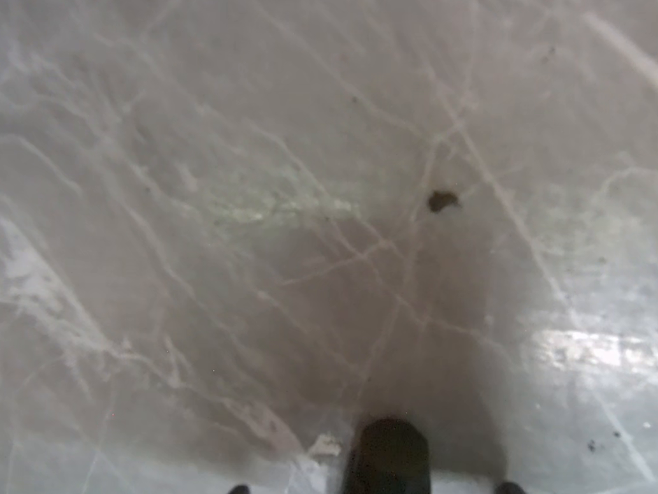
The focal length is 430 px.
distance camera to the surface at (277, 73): 7.4 cm
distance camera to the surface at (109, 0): 7.7 cm
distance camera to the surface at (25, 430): 11.4 cm
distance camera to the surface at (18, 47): 8.3 cm
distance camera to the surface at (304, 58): 7.3 cm
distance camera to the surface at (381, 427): 9.1 cm
